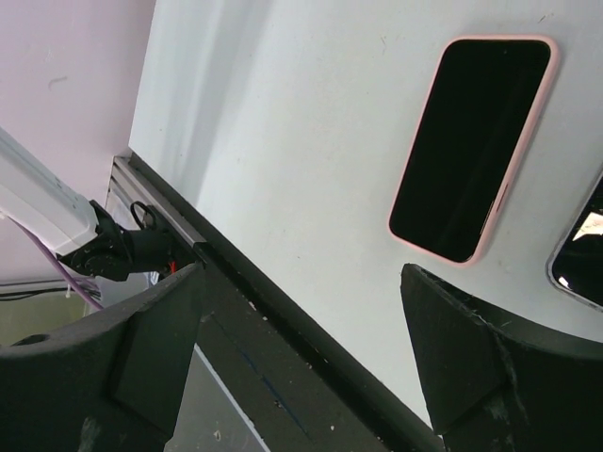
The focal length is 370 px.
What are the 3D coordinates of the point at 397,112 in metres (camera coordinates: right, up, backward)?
(0.074, 0.093, -0.296)

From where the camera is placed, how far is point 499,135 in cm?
23.1

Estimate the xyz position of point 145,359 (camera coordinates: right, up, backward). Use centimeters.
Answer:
(-4.1, -3.4, -9.4)

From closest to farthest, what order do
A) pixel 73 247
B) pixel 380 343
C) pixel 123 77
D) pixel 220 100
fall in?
pixel 380 343 → pixel 73 247 → pixel 220 100 → pixel 123 77

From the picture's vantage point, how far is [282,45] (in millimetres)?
396

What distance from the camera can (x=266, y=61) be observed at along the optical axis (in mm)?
415

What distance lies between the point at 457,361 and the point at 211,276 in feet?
1.383

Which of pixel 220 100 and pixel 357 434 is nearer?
pixel 357 434

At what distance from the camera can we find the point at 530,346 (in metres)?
0.068

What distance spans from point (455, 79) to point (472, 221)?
0.099m

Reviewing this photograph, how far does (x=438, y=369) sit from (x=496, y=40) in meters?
0.222

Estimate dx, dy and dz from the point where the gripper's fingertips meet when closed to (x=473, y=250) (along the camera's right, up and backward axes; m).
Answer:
(0.112, 0.002, -0.093)

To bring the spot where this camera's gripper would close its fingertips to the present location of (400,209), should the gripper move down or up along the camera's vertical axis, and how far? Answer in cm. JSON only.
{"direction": "up", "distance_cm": 3.1}

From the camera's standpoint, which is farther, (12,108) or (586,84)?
(12,108)

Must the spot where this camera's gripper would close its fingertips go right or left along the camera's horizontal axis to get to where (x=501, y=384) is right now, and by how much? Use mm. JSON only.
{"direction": "right", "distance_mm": 41}

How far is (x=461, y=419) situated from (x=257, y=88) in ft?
1.330

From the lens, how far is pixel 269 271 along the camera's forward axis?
407 millimetres

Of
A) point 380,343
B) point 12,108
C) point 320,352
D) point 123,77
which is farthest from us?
point 123,77

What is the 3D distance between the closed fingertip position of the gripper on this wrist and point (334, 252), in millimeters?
193

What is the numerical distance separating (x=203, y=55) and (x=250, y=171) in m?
0.210

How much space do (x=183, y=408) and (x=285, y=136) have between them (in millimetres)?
418

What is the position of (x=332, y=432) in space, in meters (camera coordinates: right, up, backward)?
(0.024, -0.187, -0.335)

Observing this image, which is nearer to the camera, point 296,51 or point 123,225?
point 296,51

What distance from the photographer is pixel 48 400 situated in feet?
0.195

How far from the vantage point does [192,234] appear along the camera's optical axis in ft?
1.734

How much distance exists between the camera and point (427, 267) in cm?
27.6

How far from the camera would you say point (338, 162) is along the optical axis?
13.35 inches
